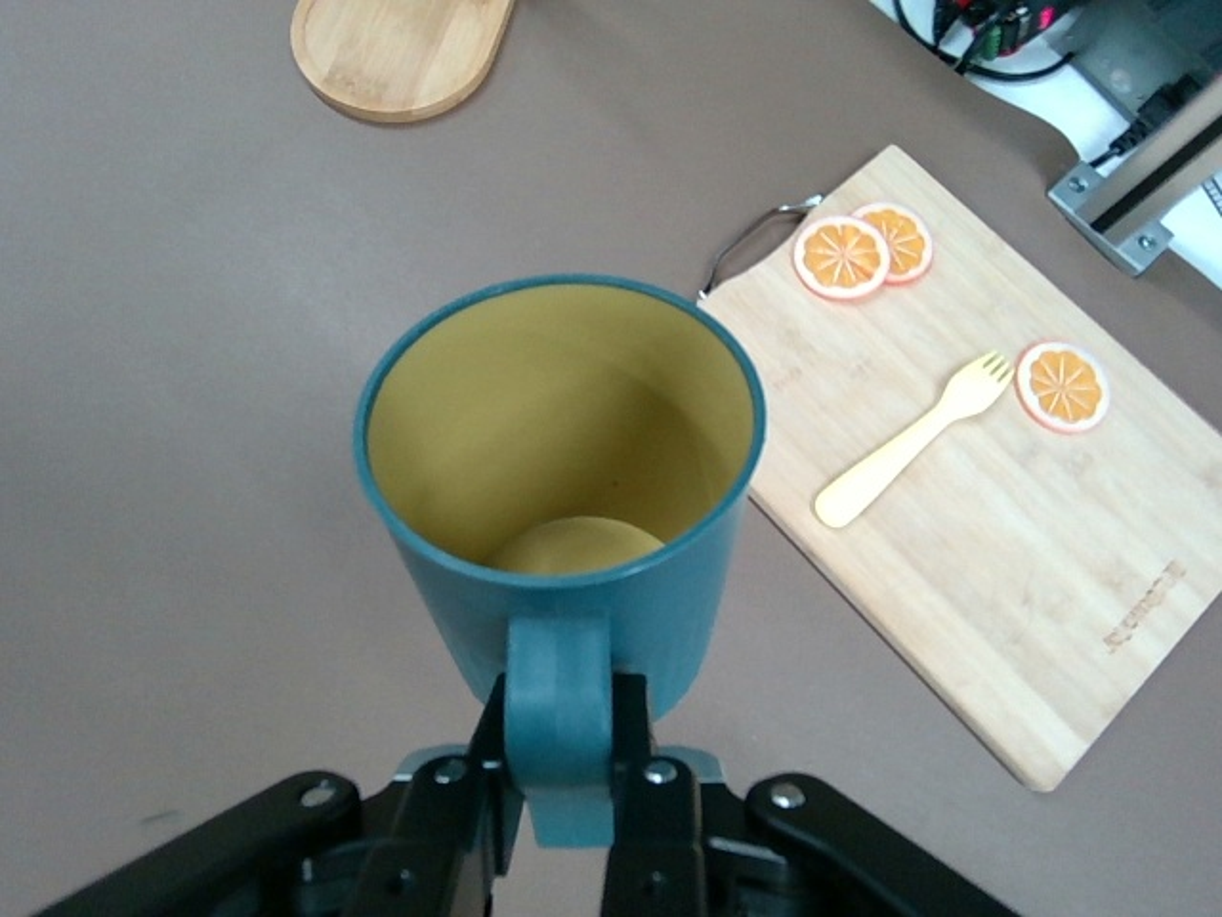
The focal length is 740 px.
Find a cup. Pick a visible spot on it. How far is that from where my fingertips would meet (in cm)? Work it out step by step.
Where the fingertips would meet: pixel (570, 746), depth ≈ 16.4 cm
Cup: pixel (562, 428), depth ≈ 19.7 cm
Forward = object depth − fingertip depth = 19.7 − 16.4 = 3.3 cm
Right of the fingertips ≈ -0.4 cm
Down from the fingertips ≈ -7.2 cm
Total distance = √(forward² + right² + down²) = √(3.3² + (-0.4)² + (-7.2)²) = 7.9 cm
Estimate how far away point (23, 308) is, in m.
0.45
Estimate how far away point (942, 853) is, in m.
0.39
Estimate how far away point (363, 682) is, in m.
0.40
